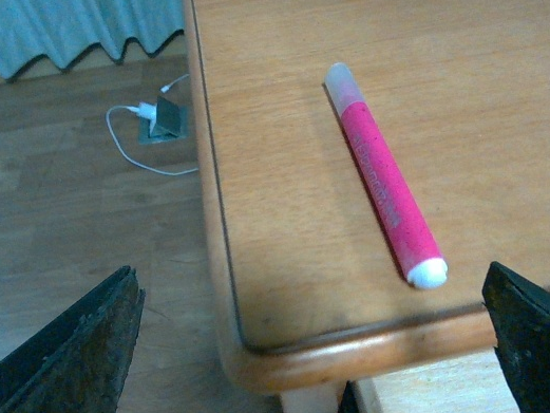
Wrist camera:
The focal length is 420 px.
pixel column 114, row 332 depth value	0.086 m
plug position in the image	column 147, row 110
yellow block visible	N
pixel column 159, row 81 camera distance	1.134 m
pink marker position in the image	column 384, row 176
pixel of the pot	no pot visible
